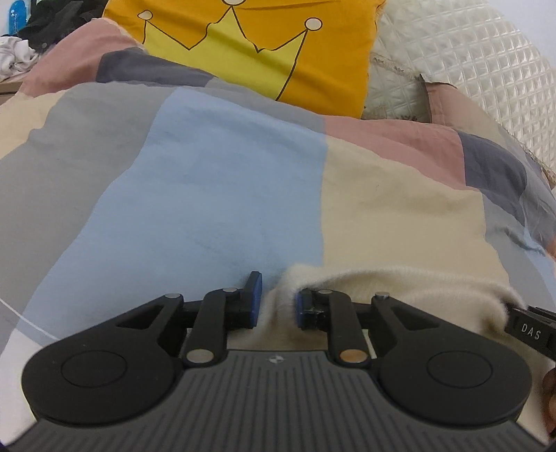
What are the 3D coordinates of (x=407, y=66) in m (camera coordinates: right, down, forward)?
(0.333, -0.383, 0.519)

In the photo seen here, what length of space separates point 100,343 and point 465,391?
3.81 inches

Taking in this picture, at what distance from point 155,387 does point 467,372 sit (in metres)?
0.077

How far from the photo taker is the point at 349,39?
378 mm

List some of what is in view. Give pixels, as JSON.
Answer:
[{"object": "patchwork bedcover", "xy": [214, 167]}]

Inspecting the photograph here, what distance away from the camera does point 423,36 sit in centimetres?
45.6

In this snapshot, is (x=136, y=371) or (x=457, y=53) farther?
(x=457, y=53)

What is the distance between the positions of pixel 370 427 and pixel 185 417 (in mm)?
38

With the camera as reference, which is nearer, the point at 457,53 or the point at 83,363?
the point at 83,363

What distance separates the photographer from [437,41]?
452mm

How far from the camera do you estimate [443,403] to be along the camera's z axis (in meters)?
0.038

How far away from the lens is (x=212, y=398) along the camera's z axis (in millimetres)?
46

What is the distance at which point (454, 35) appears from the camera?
16.67 inches

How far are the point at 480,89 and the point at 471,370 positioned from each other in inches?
31.02

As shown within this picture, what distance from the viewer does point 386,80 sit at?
0.558 metres

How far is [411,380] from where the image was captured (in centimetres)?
4.7

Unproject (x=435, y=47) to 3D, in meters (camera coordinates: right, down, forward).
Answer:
(0.407, -0.433, 0.465)
